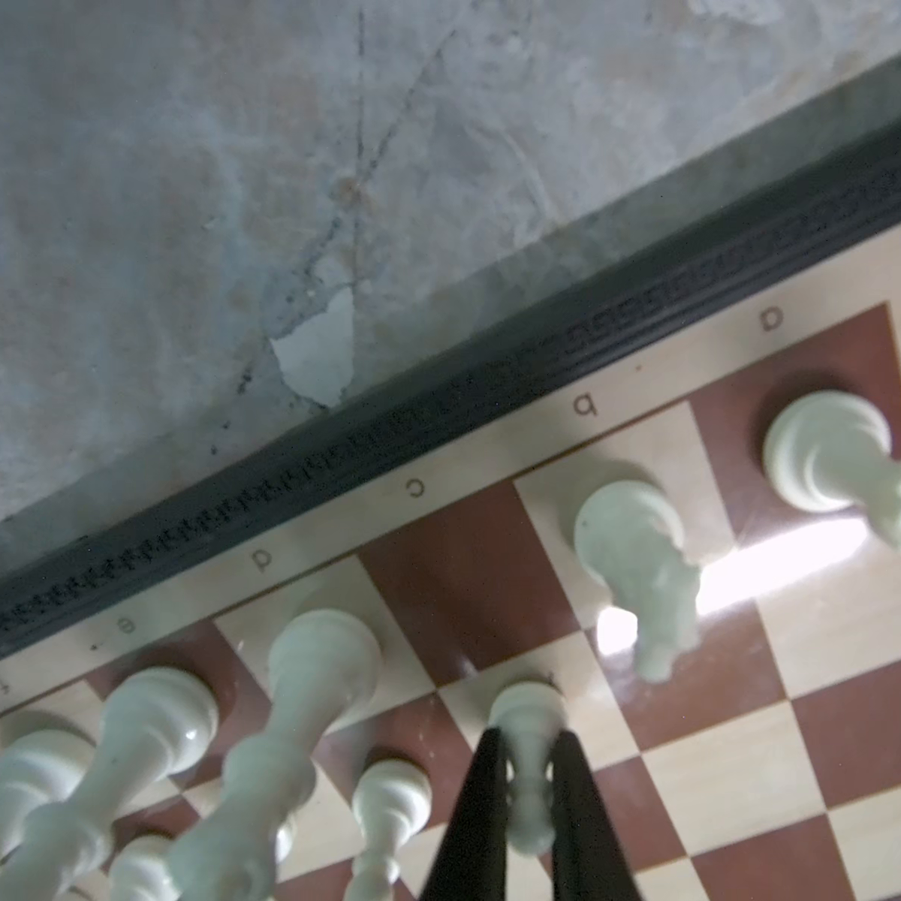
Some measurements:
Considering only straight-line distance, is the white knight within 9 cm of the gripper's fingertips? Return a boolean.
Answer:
True
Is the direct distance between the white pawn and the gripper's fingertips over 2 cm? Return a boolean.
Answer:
False
